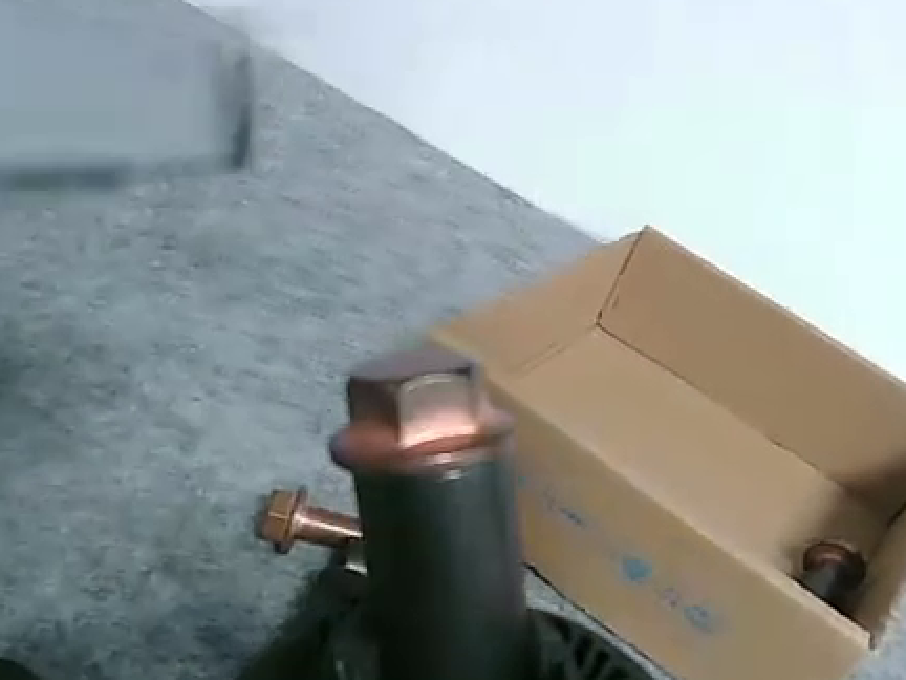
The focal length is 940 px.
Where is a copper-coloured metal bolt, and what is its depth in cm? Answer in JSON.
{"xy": [286, 521], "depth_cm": 25.9}
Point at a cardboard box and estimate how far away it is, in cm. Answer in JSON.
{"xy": [701, 437], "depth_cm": 37.4}
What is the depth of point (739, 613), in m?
0.255
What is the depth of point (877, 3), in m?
0.389
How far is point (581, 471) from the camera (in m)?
0.265
